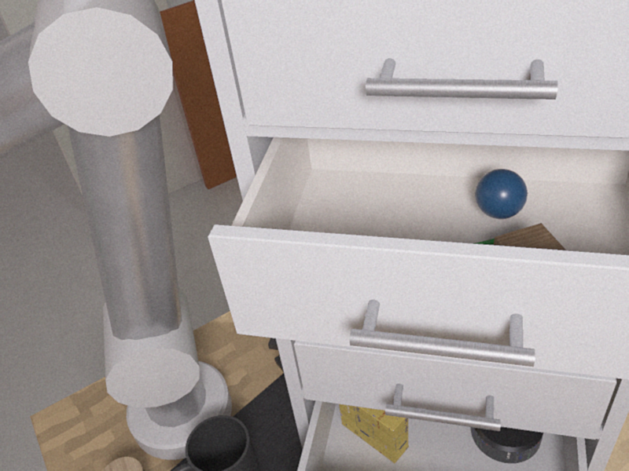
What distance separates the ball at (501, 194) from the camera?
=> 20.2 inches.
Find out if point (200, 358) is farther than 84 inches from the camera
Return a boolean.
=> False
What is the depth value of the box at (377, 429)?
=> 29.5 inches.
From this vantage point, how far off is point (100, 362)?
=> 83.9 inches.
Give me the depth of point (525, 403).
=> 24.7 inches.
